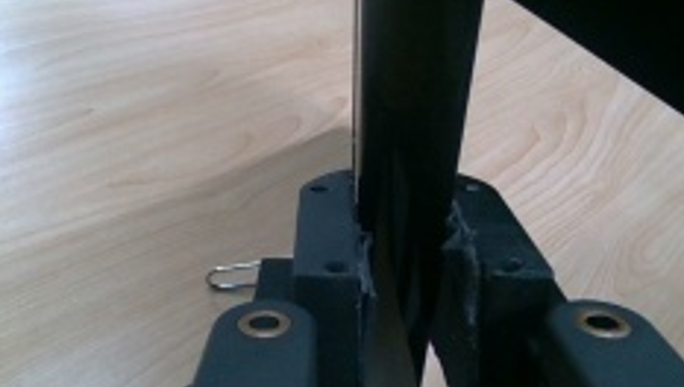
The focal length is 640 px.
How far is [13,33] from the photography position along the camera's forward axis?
15.58 inches

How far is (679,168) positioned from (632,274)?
17.5 centimetres

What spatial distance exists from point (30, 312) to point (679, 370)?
267 millimetres

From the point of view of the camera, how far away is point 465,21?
78mm

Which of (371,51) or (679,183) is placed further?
(679,183)

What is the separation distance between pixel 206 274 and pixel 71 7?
23.9cm

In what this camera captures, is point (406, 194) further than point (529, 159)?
No

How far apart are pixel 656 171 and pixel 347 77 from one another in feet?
0.886

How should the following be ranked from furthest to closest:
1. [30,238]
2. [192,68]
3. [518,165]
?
1. [518,165]
2. [192,68]
3. [30,238]

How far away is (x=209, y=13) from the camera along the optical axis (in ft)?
1.595

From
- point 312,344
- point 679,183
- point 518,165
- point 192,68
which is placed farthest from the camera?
point 679,183

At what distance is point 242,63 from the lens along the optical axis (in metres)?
0.454

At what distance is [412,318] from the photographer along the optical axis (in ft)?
0.320

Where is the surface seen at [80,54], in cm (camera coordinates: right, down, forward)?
(-16.6, -8.8, 40.3)

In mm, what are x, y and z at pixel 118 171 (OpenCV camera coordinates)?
(-121, -12, 343)

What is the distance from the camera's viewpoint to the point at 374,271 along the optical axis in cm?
9.7

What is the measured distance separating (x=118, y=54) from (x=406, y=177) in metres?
0.373

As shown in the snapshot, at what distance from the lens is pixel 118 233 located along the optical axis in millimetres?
314

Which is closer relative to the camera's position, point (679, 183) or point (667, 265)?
point (667, 265)

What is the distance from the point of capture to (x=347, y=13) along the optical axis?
55.7 centimetres

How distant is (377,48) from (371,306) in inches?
1.43

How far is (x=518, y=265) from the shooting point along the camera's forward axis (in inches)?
3.29

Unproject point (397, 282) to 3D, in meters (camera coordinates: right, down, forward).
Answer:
(0.008, 0.013, 0.096)
